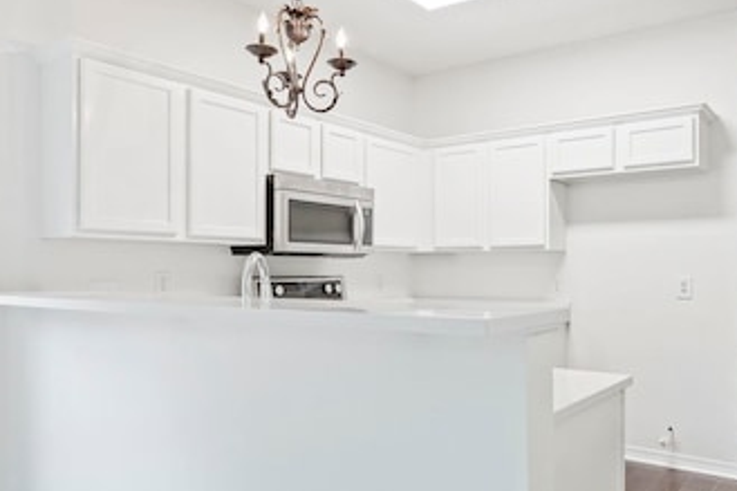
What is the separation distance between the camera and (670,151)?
12.3 feet

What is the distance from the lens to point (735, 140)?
12.4 ft

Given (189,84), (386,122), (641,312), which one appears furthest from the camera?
(386,122)

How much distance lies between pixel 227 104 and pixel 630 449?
3.31 m

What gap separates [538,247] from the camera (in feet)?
14.4

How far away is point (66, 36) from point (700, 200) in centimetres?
362

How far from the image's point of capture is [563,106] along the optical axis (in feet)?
15.0

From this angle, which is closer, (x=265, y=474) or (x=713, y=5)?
(x=265, y=474)

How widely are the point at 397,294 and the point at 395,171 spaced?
1060mm

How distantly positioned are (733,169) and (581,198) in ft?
3.31

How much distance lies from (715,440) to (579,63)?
8.76 feet

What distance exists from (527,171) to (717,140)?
1.22m

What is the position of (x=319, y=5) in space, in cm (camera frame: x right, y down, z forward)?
(-27, -146, 409)

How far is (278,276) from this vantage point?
417 centimetres

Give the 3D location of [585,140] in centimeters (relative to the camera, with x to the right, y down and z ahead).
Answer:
(143, -69, 413)

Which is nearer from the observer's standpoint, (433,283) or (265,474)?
(265,474)

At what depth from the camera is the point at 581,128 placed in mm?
4147

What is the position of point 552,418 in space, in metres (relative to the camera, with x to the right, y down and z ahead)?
(0.42, 0.39, 1.42)

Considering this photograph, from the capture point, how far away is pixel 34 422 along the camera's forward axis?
9.27ft

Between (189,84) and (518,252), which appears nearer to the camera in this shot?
(189,84)

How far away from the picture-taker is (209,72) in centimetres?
390

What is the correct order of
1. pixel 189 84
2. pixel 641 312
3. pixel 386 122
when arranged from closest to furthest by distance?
pixel 189 84 → pixel 641 312 → pixel 386 122

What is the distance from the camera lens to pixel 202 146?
3412mm
